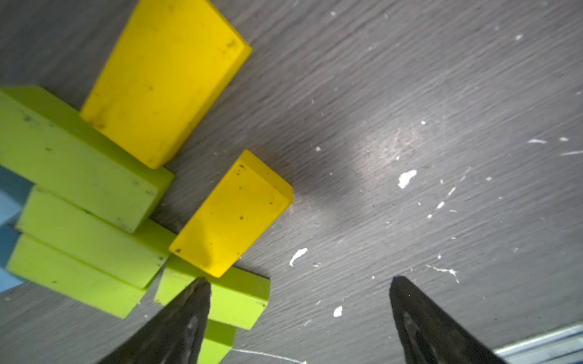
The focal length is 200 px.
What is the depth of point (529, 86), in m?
0.09
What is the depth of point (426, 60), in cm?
8.3
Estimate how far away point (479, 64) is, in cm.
8.5
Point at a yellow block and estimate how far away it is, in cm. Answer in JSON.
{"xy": [252, 196], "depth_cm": 8.9}
